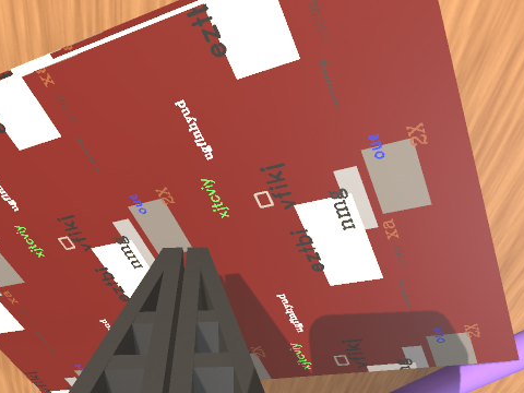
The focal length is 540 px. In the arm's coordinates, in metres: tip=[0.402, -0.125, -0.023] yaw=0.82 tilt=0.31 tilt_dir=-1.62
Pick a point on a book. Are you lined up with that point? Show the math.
Book: at (224, 162)
Going straight down, the gripper lands at: (210, 218)
Offset right in the image ≈ 0.004 m
Offset up in the image ≈ 0.019 m
Image right, in the arm's axes = (cos(yaw), sin(yaw)) = (cos(0.82), sin(0.82)) = (0.682, 0.731)
Image up, in the arm's axes = (-sin(yaw), cos(yaw)) = (-0.731, 0.682)
Move = offset right × image right + offset up × image up = 0.004 × (0.682, 0.731) + 0.019 × (-0.731, 0.682) = (-0.011, 0.016) m
Goal = tip + move = (0.402, -0.125) + (-0.011, 0.016) = (0.391, -0.109) m
Length of the move = √((-0.011)² + 0.016²) = 0.019 m
Lined up (within 0.02 m)? 0.019 < 0.02, so yes
